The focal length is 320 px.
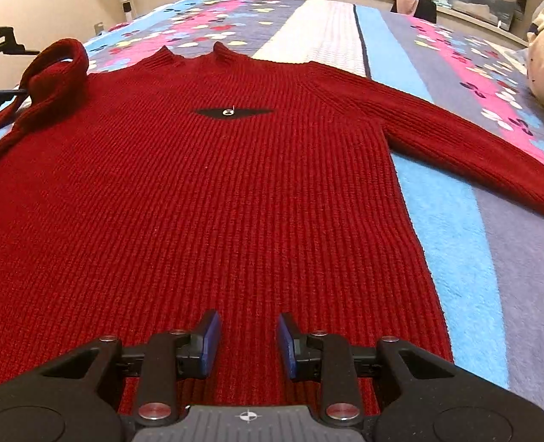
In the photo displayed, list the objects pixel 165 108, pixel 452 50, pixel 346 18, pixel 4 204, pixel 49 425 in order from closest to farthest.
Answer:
pixel 49 425, pixel 4 204, pixel 165 108, pixel 452 50, pixel 346 18

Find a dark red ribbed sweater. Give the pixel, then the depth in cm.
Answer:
(201,196), 23.2 cm

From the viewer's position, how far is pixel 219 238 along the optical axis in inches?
8.05

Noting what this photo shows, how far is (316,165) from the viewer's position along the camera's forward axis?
0.845ft

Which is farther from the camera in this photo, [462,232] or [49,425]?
[462,232]

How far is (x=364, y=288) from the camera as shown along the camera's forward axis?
0.585 ft

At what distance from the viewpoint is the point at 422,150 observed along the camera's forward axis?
0.287 m

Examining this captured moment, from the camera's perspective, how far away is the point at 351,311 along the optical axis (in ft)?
0.553

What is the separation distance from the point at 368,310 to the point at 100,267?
16.8cm

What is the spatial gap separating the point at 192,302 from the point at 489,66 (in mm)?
1013

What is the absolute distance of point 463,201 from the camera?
0.850 feet

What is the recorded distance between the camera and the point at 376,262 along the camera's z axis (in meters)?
0.191

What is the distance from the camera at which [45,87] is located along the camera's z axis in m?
0.326

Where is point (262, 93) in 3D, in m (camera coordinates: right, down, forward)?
(-0.009, -0.148, 0.352)

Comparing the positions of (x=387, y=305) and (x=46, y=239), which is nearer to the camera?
(x=387, y=305)

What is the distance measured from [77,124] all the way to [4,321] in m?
0.264

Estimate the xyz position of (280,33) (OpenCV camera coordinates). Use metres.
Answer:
(0.026, -0.428, 0.640)

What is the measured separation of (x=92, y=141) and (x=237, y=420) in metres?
0.326

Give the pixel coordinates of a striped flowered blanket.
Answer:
(465, 231)
